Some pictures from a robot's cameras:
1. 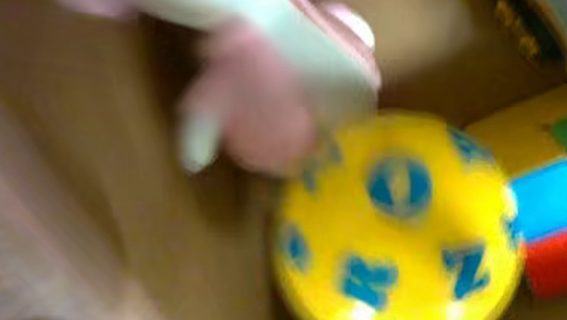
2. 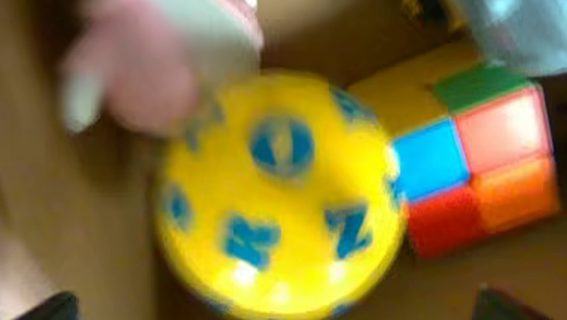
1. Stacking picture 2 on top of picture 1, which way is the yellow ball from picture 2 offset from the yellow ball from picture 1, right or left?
left
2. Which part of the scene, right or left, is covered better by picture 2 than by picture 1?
right
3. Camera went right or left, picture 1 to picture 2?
right
